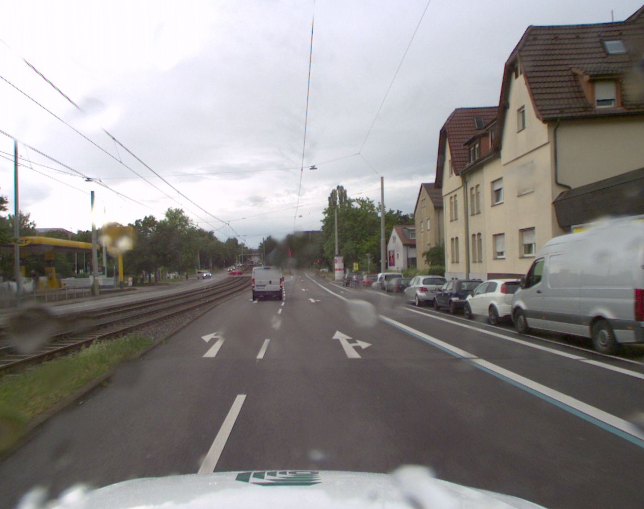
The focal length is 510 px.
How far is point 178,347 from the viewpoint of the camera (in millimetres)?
11157

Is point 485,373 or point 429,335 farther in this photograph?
point 429,335

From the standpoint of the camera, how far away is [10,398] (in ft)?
17.5

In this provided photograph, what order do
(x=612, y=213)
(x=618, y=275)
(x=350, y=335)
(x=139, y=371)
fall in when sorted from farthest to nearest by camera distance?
(x=612, y=213) → (x=350, y=335) → (x=618, y=275) → (x=139, y=371)

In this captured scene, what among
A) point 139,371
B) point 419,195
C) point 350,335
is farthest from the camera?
point 419,195

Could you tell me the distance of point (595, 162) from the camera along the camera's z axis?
24259mm

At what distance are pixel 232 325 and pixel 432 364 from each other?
29.7 ft

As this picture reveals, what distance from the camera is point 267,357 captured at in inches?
381

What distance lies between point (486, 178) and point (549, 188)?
8.88 meters

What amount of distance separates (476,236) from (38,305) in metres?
32.2

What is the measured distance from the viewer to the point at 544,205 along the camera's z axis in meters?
25.0

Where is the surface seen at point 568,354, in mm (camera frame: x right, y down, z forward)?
(4740, 1950, 10377)

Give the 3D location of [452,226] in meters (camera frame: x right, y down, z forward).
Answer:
(9.72, -2.03, 40.13)

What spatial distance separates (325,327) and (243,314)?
252 inches

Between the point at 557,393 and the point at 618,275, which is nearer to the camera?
the point at 557,393

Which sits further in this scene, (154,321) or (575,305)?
(154,321)

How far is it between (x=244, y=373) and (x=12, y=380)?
3.44 meters

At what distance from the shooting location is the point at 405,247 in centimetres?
8137

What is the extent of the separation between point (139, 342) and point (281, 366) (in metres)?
4.00

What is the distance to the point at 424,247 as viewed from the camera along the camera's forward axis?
197ft

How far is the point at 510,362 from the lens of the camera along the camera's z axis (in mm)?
9349

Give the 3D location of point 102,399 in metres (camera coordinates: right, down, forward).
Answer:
(-2.86, 1.85, 6.21)

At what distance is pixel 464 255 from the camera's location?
37478mm
